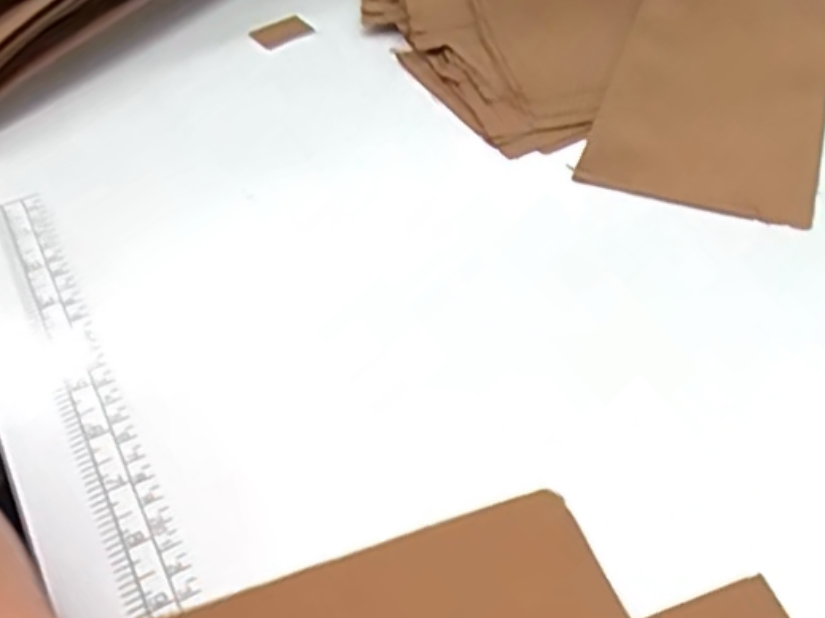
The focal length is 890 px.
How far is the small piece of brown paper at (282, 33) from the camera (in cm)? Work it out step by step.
Endpoints: (255, 42), (307, 22)
Physical span ≈ 3.2 cm
Span in the image = √((307 − 255)² + (42 − 22)²) = 56 px
Depth = focal length × physical span ÷ span in the image = 890 × 3.2 ÷ 56 = 50.9 cm
